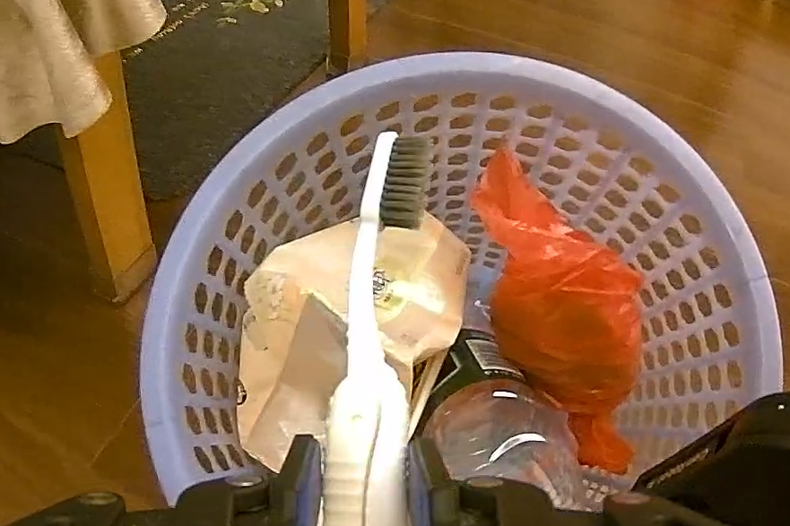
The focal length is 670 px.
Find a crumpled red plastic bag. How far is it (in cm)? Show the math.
Location: (565, 314)
Endpoints: (490, 322), (640, 299)
Span in the image = √((640 - 490)² + (322 - 299)²) = 152 px
True span ≈ 6.4 cm
Depth = focal length · true span / span in the image = 670 · 6.4 / 152 = 28.2 cm
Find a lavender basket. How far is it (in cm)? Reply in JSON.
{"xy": [736, 258], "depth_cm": 22.4}
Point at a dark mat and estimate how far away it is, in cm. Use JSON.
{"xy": [222, 53], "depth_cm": 74.1}
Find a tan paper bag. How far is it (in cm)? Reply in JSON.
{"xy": [295, 340], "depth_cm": 25.4}
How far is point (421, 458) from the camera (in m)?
0.129
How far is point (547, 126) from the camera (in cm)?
25.1
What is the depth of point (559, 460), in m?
0.250
